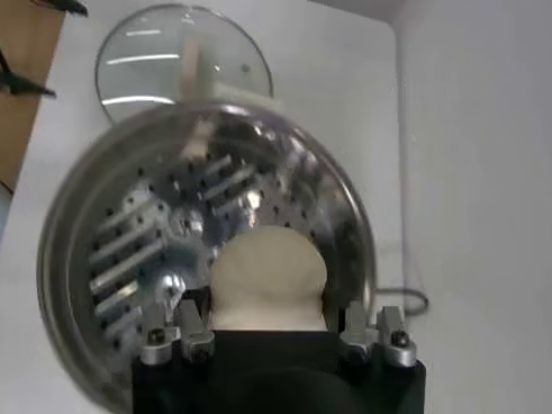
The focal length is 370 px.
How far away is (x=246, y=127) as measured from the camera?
366 millimetres

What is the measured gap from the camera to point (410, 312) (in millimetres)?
589

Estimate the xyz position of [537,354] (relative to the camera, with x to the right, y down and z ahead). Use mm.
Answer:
(267, 151, 394)

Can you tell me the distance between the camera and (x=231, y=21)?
643 millimetres

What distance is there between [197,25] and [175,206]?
16.10 inches

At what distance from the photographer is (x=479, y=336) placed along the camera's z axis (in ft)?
1.522

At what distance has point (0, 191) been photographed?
3.095 feet

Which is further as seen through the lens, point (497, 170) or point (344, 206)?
point (497, 170)

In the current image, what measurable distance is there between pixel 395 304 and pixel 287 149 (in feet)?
1.126

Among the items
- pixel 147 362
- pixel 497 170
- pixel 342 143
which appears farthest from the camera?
pixel 342 143

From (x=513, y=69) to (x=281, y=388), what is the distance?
0.519 metres

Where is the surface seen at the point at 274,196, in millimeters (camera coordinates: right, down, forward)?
(-2, -11, 396)

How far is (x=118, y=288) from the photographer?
0.333 meters

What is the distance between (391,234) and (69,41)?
0.606m

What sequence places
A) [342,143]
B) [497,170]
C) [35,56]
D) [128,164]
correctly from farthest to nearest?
[35,56], [342,143], [497,170], [128,164]

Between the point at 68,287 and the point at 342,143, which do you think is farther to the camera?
the point at 342,143

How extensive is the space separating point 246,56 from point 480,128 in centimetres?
37.8

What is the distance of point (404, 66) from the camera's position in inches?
28.43

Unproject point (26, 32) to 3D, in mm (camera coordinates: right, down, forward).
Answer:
(-973, -681, 1355)

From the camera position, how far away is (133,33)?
586 mm

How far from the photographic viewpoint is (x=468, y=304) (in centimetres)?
48.9

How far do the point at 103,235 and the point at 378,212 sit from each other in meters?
0.444
